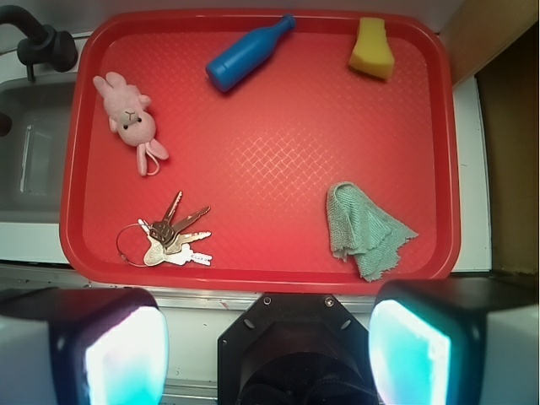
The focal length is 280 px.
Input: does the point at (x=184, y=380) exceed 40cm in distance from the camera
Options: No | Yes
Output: No
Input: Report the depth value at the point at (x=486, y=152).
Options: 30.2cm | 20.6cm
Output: 30.2cm
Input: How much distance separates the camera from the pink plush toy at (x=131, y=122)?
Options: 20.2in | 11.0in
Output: 11.0in
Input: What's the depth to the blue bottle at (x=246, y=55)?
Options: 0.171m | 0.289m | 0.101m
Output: 0.289m
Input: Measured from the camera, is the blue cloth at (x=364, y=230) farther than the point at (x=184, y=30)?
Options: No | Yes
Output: No
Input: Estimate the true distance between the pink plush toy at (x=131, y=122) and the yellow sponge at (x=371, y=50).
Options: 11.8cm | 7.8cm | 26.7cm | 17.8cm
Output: 26.7cm
